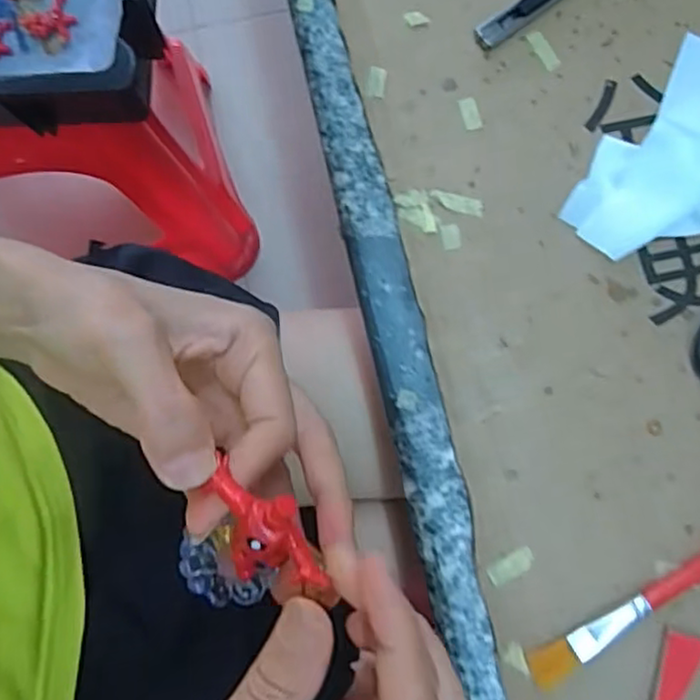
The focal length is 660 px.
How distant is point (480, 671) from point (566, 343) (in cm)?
13.1

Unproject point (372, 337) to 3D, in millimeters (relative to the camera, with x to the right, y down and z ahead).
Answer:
(11, -7, 289)

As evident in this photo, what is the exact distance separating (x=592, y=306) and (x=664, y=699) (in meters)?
0.148

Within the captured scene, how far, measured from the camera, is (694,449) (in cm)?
26.9

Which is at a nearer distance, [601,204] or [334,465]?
[334,465]

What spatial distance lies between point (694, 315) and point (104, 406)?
24.6cm

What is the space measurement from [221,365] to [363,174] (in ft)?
0.366

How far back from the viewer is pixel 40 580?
1.077 ft

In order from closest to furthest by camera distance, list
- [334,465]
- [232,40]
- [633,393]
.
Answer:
[334,465] < [633,393] < [232,40]

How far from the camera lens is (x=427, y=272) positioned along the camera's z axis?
284 millimetres

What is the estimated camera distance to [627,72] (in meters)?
0.295

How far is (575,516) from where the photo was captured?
267 mm

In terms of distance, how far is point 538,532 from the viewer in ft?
0.876

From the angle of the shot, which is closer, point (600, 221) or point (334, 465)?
point (334, 465)

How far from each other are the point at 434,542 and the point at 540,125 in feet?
0.618

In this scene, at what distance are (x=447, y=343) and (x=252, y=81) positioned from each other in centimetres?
109.9

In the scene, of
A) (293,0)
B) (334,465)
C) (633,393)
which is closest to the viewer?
(334,465)

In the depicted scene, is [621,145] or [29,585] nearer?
[621,145]

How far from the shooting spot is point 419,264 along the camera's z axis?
28.4 cm

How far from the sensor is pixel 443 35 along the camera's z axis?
0.973ft

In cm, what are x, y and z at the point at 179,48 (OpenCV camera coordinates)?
(-26.0, -46.6, 98.9)

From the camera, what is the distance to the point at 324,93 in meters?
0.306

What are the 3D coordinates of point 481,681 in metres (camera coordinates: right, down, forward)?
(0.052, 0.124, 0.268)
